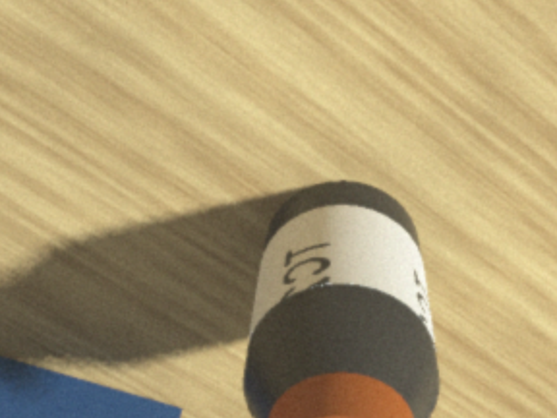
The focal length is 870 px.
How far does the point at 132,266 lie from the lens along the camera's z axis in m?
0.247

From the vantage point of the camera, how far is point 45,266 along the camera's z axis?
24.9 cm

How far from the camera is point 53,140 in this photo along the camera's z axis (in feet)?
0.761

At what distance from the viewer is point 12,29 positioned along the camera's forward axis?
0.220 metres

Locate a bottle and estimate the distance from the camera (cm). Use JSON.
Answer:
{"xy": [341, 331], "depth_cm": 17.3}

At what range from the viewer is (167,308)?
0.253 m

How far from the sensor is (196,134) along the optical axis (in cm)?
22.8
